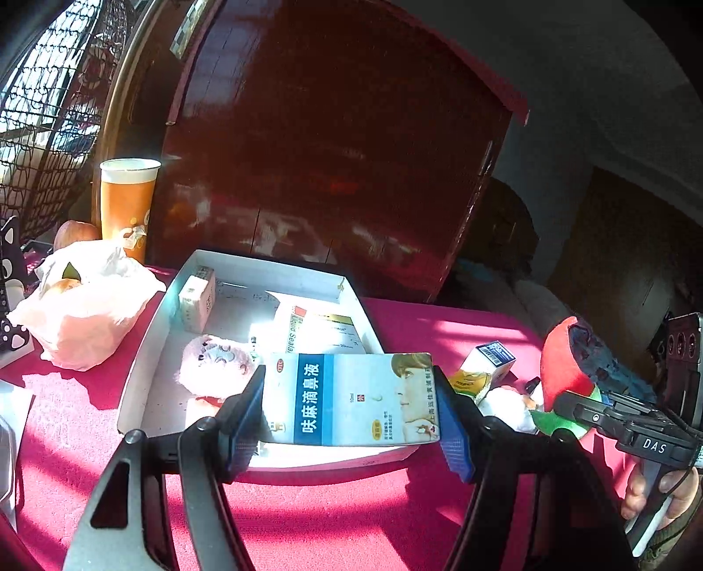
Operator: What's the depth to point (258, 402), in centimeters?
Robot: Roughly 9.1 cm from the viewpoint.
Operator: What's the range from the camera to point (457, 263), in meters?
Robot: The depth is 1.887 m.
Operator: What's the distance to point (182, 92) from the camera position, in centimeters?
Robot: Somewhere near 23.4 cm.
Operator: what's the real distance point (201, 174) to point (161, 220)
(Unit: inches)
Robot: I'd say 3.8 in.
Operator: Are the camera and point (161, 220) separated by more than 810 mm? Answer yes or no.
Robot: No.
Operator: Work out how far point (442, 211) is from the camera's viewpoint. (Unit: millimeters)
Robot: Its depth is about 460 mm.
